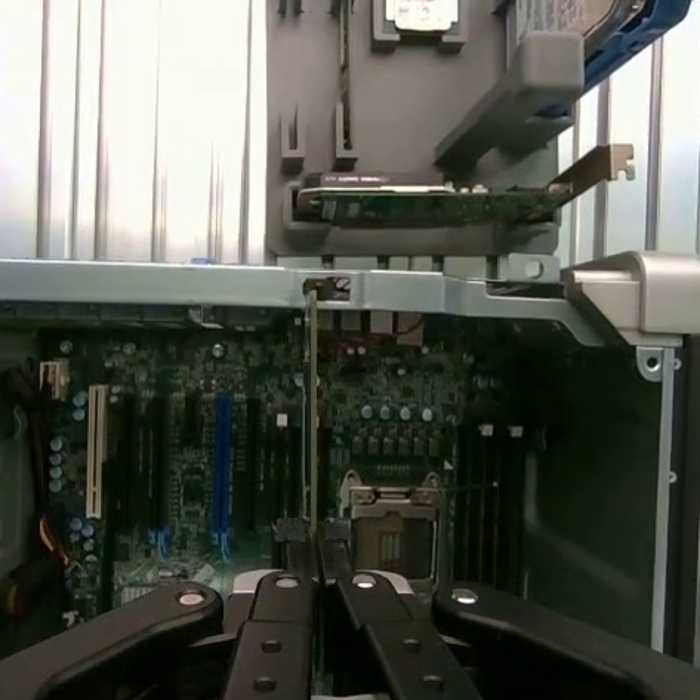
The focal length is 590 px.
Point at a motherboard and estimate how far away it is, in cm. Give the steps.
Pixel: (178, 441)
Opposite edges: (48, 476), (463, 445)
Apparent size = √((463 - 48)² + (476 - 445)²) = 416 px
Physical size ≈ 27.7 cm
Distance from the camera = focal length × physical size / apparent size = 590 × 27.7 / 416 = 39.3 cm
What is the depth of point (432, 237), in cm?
41.0
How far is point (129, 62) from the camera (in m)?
0.405
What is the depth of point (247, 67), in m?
0.409
